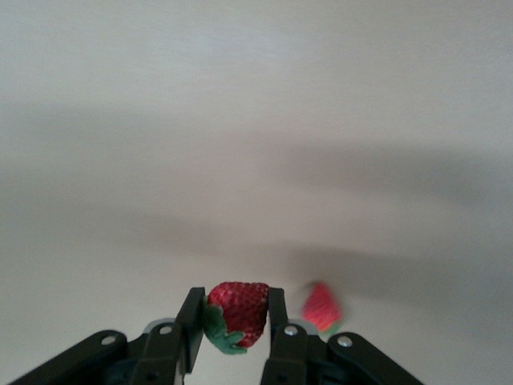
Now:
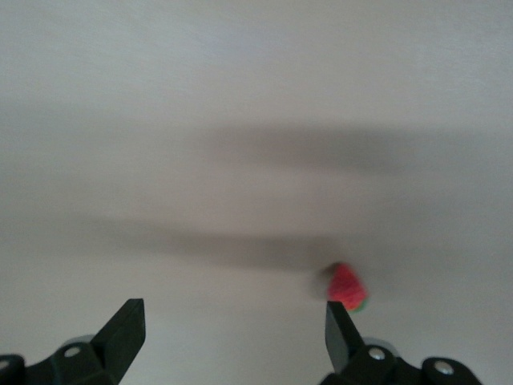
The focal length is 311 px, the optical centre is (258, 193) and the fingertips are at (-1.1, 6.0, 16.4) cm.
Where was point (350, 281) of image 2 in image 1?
[323, 302]
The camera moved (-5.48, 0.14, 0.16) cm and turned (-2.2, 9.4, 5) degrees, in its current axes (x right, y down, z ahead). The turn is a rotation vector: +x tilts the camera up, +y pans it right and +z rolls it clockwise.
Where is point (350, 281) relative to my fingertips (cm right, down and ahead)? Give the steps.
Match in image 1: (323, 302)
Lens distortion: small
With the camera's turn undone = (323, 302) rotated by (2.2, -9.4, -5) degrees = (279, 283)
Parallax in x = 279 - 350 = -71 px
Pixels from centre = 279 - 258 = 21 px
Depth = (focal length * move right - pixels from centre * move ahead) / parallax = (311 * (-5.48) - 21 * 0.16) / (-71) = (-1704.28 - 3.36) / (-71) = -1707.64 / (-71) = 24.1 cm
Right of the camera = (x - centre x) * depth / focal length = (350 - 258) * 24.1 / 311 = 7.1 cm
Down from the camera = (y - centre y) * depth / focal length = (281 - 193) * 24.1 / 311 = 6.8 cm
From the fingertips = (right, down, depth) - fingertips = (7.1, 6.8, 24.1) - (-1.1, 6.0, 16.4) = (8.2, 0.8, 7.7) cm
Between the fingers? no
